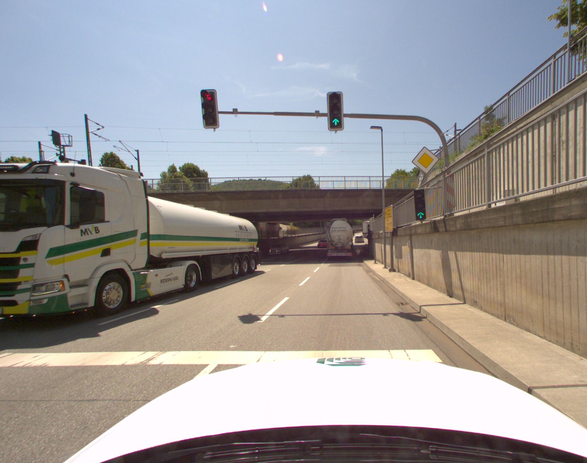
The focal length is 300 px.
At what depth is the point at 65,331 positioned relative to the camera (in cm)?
652

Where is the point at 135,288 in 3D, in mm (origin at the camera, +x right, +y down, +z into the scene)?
(-3966, 1457, 8261)

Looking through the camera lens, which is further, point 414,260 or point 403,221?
point 403,221

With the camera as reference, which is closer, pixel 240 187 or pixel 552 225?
pixel 552 225

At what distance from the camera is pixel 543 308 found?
3.71m

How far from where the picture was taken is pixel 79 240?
7.04 m

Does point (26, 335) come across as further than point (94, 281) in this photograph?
No

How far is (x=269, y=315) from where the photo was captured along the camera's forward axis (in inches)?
273

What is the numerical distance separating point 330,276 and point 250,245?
5.31m

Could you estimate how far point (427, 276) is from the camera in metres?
9.41

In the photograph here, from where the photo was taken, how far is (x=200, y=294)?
10767 mm

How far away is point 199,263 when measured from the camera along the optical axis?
11.7 metres

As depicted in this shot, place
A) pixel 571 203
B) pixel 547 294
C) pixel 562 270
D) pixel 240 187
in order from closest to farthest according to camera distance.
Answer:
pixel 571 203 → pixel 562 270 → pixel 547 294 → pixel 240 187

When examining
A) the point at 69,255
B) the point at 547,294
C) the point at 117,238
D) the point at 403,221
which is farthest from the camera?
the point at 403,221

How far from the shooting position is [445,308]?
5979mm

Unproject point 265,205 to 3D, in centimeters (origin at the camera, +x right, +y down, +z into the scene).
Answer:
(-247, -248, 3011)

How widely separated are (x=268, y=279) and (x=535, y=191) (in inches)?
486

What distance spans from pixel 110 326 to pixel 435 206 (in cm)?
862

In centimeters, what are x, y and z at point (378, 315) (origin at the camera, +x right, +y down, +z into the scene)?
(194, 187, 641)

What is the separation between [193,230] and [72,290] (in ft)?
15.7

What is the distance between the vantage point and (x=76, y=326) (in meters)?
6.97

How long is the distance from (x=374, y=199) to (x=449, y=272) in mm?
23566

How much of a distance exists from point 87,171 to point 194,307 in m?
4.01
